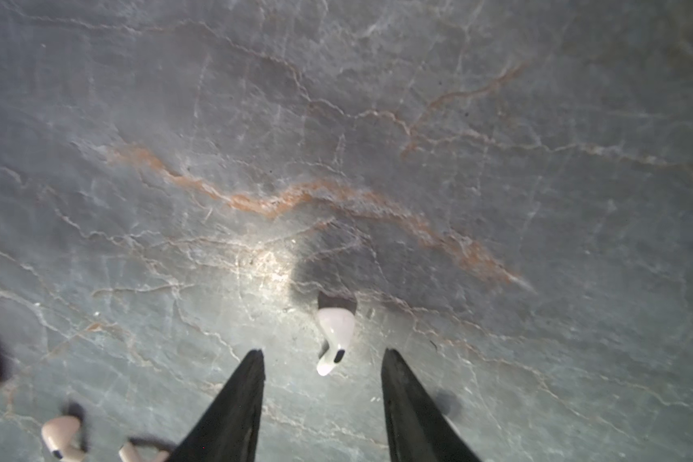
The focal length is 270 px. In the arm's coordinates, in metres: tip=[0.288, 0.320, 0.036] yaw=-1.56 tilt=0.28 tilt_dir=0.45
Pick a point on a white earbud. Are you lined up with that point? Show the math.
White earbud: pixel (335, 317)
Where the gripper would land: (327, 332)
Error right in the picture ~ 0.004 m
Error up in the picture ~ 0.005 m
Picture right, in the arm's axes = (cos(yaw), sin(yaw)) = (cos(-1.56), sin(-1.56)) = (0.011, -1.000)
Picture up, in the arm's axes = (-sin(yaw), cos(yaw)) = (1.000, 0.011)
Move = error right * picture right + error up * picture up = 0.004 * (0.011, -1.000) + 0.005 * (1.000, 0.011) = (0.005, -0.004) m
Goal = tip + move = (0.288, 0.320) + (0.005, -0.004) = (0.293, 0.316) m
Length of the move = sqrt(0.005**2 + (-0.004)**2) = 0.006 m
Lined up (within 0.02 m)? 0.006 < 0.02, so yes
